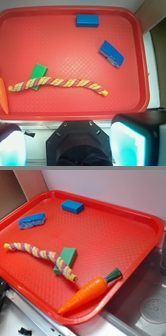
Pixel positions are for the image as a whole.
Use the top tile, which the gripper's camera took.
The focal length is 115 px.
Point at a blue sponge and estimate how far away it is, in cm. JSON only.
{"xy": [111, 53], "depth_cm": 28.1}
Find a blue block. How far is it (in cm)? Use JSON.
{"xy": [87, 20], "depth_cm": 29.4}
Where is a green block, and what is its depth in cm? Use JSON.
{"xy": [38, 72], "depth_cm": 27.4}
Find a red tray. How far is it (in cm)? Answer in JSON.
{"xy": [51, 41], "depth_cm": 29.7}
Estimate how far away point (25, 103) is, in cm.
28.0
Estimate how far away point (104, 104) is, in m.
0.286
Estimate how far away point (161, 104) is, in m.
0.296
